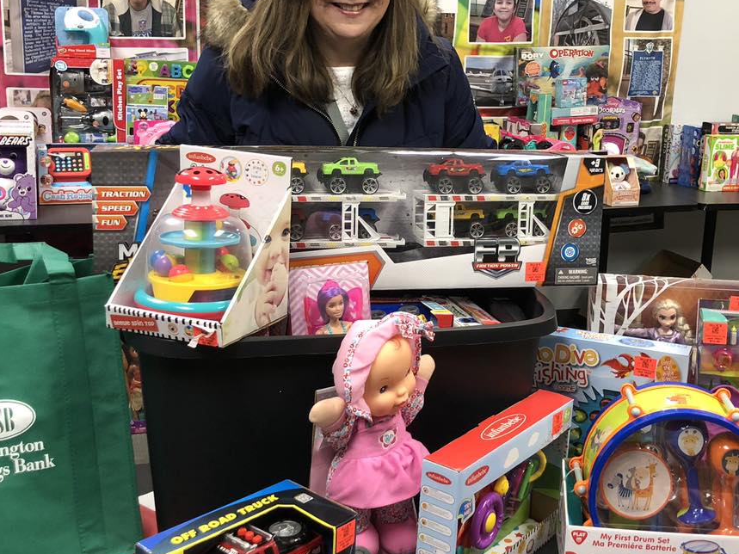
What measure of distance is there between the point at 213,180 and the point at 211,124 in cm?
75

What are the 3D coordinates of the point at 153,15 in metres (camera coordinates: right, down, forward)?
(-0.76, -0.92, 3.05)

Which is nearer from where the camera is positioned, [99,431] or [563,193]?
[99,431]

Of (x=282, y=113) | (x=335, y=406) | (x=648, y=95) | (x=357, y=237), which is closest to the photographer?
(x=335, y=406)

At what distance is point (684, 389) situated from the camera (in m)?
0.99

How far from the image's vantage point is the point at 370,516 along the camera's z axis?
958 mm

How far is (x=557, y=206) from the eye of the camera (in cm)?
118

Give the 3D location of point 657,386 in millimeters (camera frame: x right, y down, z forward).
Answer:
(345, 131, 999)

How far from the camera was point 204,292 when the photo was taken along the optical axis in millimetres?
926

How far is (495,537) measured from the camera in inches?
38.3

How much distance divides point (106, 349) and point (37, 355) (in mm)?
71

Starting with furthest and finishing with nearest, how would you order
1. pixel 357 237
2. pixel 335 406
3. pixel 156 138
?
pixel 156 138 → pixel 357 237 → pixel 335 406

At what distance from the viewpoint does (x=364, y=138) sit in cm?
166

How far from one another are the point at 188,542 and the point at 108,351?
269 millimetres

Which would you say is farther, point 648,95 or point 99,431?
point 648,95

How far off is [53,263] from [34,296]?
0.14 ft

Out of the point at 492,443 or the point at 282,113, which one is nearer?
the point at 492,443

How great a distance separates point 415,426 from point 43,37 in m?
2.47

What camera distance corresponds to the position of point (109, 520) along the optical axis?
1019 millimetres

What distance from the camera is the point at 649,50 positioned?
354 cm

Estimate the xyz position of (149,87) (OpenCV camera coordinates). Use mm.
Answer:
(-736, -639, 2906)

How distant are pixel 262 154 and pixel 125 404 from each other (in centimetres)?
34

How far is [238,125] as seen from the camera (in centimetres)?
166
